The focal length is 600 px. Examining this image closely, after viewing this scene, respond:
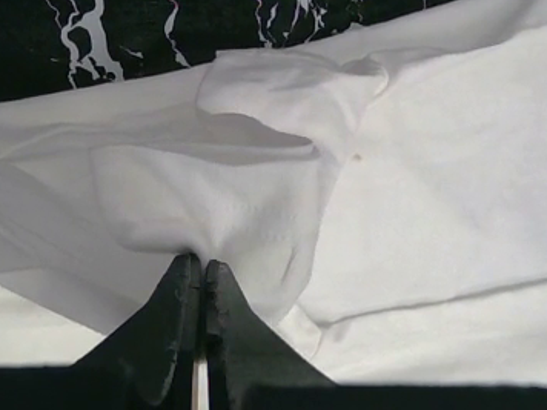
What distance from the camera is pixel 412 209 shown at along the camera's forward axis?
0.341m

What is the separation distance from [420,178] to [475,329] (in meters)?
0.109

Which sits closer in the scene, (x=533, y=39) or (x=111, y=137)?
(x=111, y=137)

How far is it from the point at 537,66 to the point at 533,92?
0.014m

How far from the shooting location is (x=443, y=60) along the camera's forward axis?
321mm

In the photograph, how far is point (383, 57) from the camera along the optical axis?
305mm

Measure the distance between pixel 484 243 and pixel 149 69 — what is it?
220 millimetres

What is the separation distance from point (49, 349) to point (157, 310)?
20.6 centimetres

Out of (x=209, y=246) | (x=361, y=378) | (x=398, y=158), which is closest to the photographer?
(x=209, y=246)

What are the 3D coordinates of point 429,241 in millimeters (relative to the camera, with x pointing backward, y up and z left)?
(-350, -21, -88)

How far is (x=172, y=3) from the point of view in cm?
26.9

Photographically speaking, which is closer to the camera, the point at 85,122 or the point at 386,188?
the point at 85,122

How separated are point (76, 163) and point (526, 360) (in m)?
0.311

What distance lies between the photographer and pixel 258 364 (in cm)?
8.2

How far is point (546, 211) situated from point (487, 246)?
0.044 meters

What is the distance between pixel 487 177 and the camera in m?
0.354

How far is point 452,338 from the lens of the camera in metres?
0.375

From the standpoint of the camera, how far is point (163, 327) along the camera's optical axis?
9.4 centimetres

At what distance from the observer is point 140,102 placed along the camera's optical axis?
0.876ft

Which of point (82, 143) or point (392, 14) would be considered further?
point (392, 14)

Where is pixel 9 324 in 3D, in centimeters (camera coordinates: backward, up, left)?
(-26.9, -5.6, 12.3)

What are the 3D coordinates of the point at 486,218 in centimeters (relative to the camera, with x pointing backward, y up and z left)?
(-36.1, -0.8, -12.3)

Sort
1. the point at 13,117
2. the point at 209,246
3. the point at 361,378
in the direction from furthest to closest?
the point at 361,378 → the point at 13,117 → the point at 209,246
